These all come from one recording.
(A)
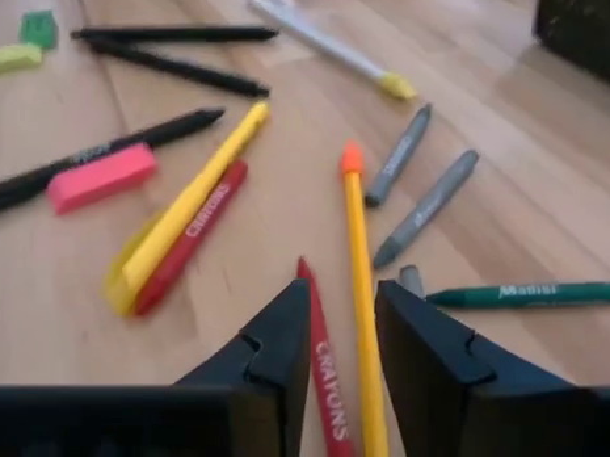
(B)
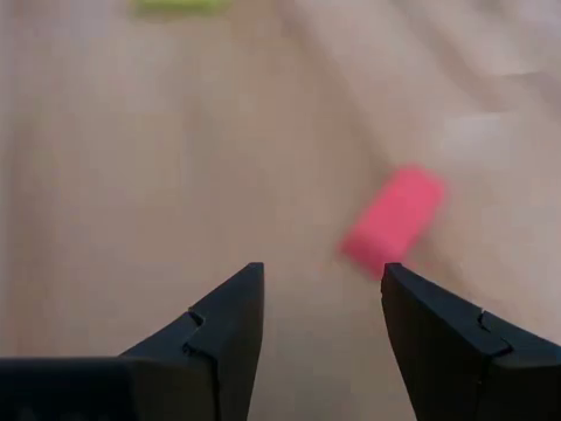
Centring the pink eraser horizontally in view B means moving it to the left.
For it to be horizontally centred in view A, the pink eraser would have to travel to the right.
